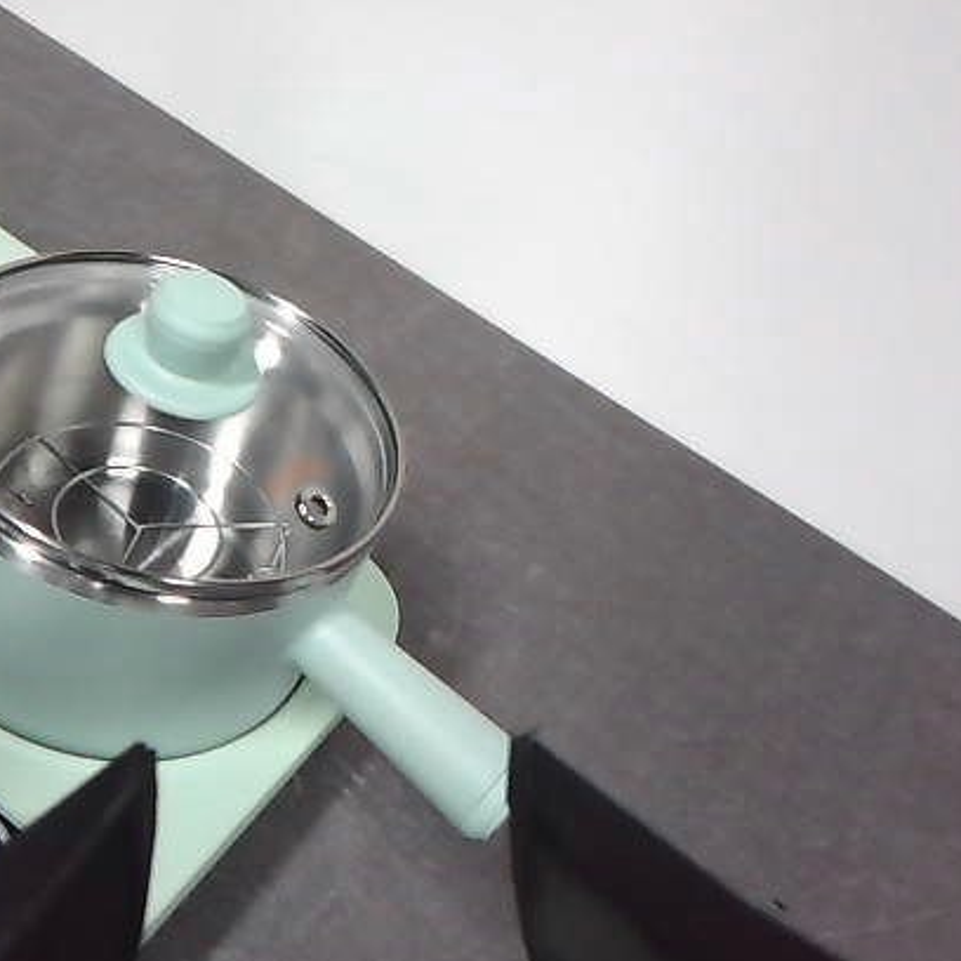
Is the small steamer at (90, 608) leftwards compared to the claw?
a) Yes
b) No
a) Yes
I'd like the distance from the camera to the small steamer at (90, 608).
a) 13.8 cm
b) 6.5 cm
c) 29.5 cm
c) 29.5 cm
